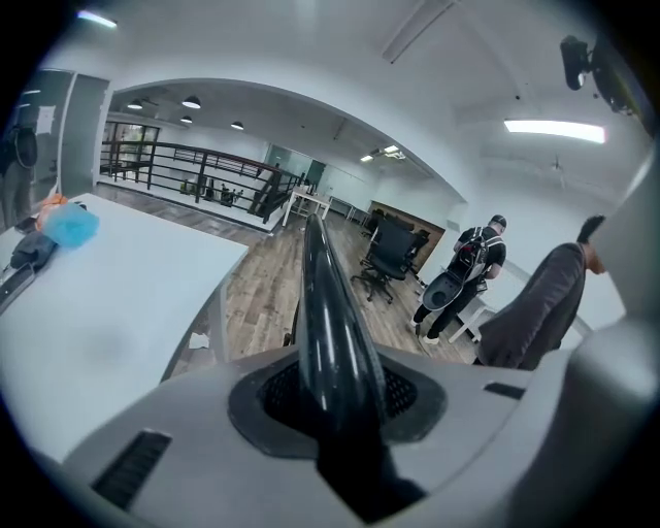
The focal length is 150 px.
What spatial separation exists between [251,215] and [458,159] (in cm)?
427.4

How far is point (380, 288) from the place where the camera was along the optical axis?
2457 mm

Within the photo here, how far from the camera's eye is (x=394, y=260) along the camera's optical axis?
224.6 centimetres

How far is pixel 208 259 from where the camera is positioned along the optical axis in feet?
1.104

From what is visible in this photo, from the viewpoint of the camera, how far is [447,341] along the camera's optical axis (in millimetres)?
1886

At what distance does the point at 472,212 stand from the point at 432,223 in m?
1.209

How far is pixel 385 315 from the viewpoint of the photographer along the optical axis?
1881 mm

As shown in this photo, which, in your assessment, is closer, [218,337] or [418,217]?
[218,337]

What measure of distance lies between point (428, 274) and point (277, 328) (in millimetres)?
3744

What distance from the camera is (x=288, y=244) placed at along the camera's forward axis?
8.103ft

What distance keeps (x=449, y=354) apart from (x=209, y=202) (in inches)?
186.06

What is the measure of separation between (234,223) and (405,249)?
2815mm

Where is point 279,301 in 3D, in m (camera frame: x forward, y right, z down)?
(1.378, -0.480, 0.333)

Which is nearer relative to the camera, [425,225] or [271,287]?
[271,287]

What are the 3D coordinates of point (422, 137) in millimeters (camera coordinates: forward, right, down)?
(2053, 1584, -2254)

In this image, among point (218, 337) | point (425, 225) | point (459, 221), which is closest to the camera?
point (218, 337)

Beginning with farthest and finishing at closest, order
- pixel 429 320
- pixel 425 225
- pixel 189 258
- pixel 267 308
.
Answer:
pixel 425 225 → pixel 429 320 → pixel 267 308 → pixel 189 258

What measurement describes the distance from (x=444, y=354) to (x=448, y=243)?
264.0 centimetres

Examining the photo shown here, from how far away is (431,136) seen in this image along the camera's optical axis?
2037mm

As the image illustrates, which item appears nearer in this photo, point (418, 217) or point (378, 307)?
point (378, 307)

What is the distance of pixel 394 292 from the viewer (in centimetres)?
257.5

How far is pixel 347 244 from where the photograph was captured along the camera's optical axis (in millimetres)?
3795

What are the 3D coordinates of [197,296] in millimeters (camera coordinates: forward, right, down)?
(238, -254, 58)
